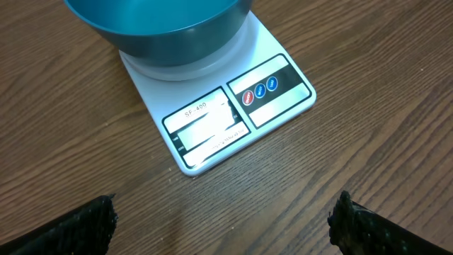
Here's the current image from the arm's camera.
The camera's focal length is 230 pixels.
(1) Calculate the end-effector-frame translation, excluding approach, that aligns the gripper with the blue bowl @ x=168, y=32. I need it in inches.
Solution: About 1.5 inches to the left and 2.5 inches up.
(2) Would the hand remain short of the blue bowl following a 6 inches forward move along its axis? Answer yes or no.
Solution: no
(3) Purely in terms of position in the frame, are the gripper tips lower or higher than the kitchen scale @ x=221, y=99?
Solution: In the frame, the gripper tips appear lower than the kitchen scale @ x=221, y=99.
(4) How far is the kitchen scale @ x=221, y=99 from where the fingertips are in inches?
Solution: Close to 5.6 inches.
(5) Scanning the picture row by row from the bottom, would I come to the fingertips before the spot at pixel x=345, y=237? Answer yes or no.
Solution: No.
